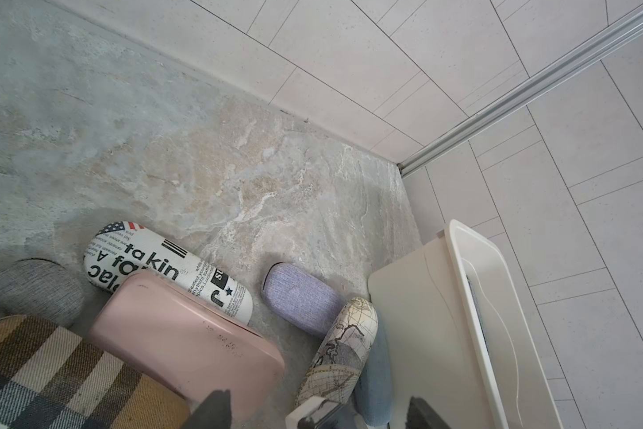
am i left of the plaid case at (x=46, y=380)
No

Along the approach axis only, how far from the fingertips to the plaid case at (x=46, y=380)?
5.9cm

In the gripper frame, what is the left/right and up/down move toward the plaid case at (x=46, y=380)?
Left 16.6cm; down 6.8cm

